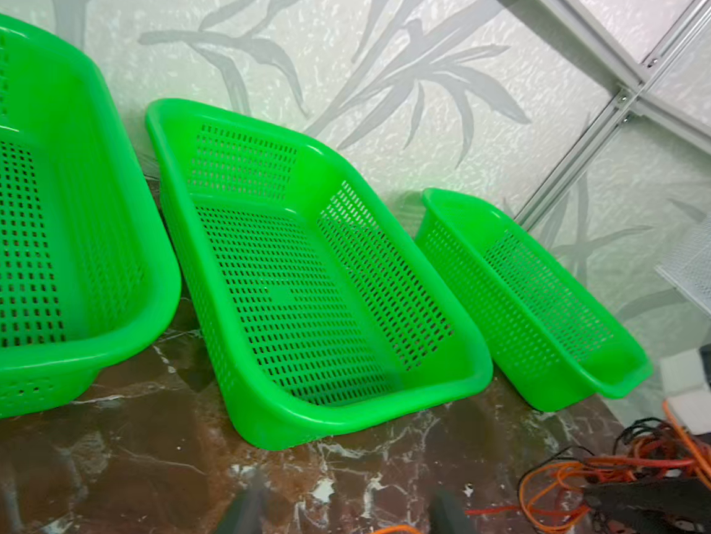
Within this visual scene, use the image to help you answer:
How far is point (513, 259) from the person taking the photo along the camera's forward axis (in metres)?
0.78

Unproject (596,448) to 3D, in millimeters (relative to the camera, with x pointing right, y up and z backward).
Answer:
(325, -230, -569)

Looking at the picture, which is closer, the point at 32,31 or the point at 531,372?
the point at 32,31

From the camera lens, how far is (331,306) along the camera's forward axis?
1.575 feet

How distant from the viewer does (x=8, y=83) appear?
0.39 m

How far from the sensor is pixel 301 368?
15.22 inches

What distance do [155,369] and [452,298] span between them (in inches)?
11.27

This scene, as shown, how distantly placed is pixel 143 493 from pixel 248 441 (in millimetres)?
73

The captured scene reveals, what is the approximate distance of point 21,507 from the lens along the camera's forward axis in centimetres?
22.1

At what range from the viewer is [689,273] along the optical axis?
1.934 ft

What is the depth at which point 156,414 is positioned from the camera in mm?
294

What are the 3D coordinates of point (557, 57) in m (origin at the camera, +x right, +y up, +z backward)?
(0.317, 0.307, -0.672)

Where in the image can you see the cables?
(614, 466)

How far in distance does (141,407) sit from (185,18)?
37.3 cm

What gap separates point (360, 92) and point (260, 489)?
1.561 feet

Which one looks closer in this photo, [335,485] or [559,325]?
[335,485]

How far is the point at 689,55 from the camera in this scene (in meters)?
0.71

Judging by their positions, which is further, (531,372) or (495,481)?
(531,372)
